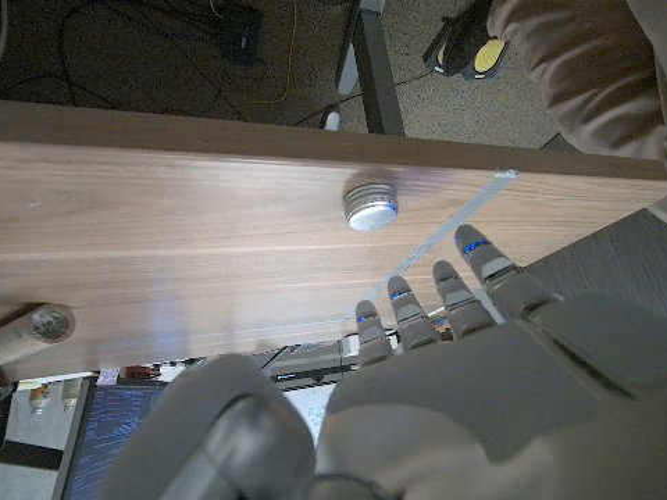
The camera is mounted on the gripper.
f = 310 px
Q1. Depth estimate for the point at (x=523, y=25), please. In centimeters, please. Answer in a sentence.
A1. The point at (x=523, y=25) has a depth from the camera of 82.1 cm.

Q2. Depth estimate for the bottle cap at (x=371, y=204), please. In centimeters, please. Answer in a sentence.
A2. The bottle cap at (x=371, y=204) has a depth from the camera of 20.5 cm.

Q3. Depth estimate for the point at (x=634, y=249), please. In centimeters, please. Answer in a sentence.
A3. The point at (x=634, y=249) has a depth from the camera of 128.2 cm.

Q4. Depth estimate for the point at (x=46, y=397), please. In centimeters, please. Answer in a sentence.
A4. The point at (x=46, y=397) has a depth from the camera of 137.0 cm.

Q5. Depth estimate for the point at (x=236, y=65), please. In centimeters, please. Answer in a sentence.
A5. The point at (x=236, y=65) has a depth from the camera of 109.4 cm.

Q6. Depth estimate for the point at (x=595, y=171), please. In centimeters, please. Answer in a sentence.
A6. The point at (x=595, y=171) has a depth from the camera of 23.9 cm.

